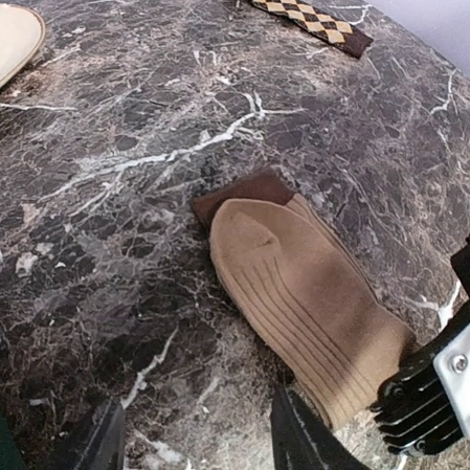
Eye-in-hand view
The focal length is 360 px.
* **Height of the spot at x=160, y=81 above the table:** 0cm
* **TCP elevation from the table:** 10cm
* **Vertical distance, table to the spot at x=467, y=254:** 10cm
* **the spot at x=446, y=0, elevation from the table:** 7cm
